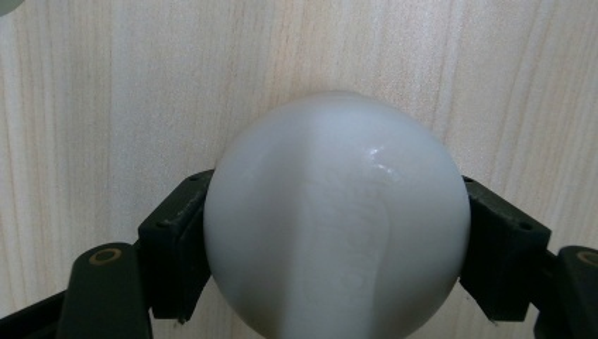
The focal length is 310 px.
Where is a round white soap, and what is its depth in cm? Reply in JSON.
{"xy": [337, 216], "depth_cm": 6.4}
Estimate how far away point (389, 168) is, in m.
0.064
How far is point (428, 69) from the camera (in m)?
0.097
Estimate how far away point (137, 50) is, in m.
0.093
